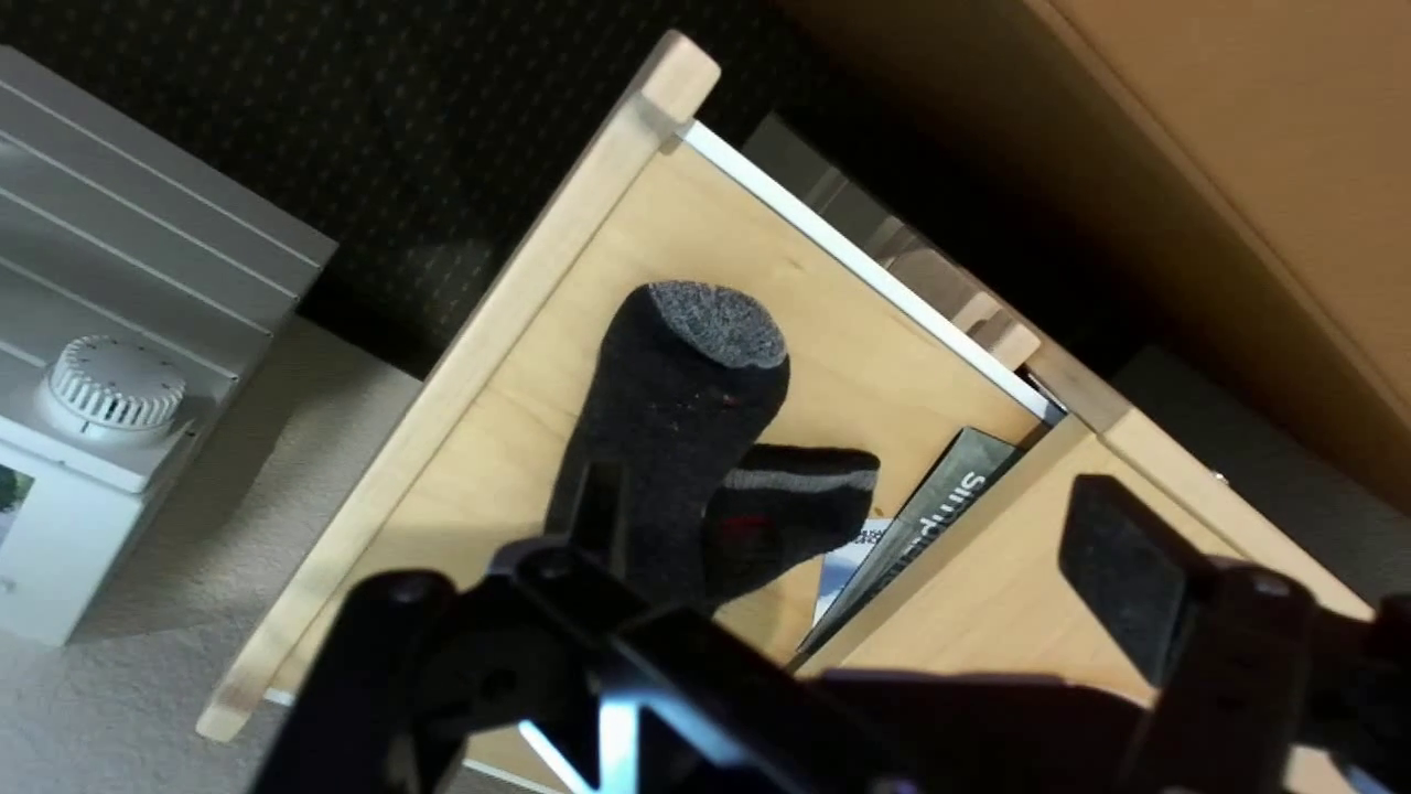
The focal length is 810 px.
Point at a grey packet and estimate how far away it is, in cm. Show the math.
Position in the image: (927, 518)
Endpoints: (818, 616), (997, 437)
Apparent span = sqrt((997 - 818)^2 + (616 - 437)^2) = 253 px
True span: about 13.2 cm
Depth = focal length * true span / apparent span = 810 * 13.2 / 253 = 42.3 cm
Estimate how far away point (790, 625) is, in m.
0.43
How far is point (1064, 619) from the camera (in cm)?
39.9
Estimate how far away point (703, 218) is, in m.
0.32
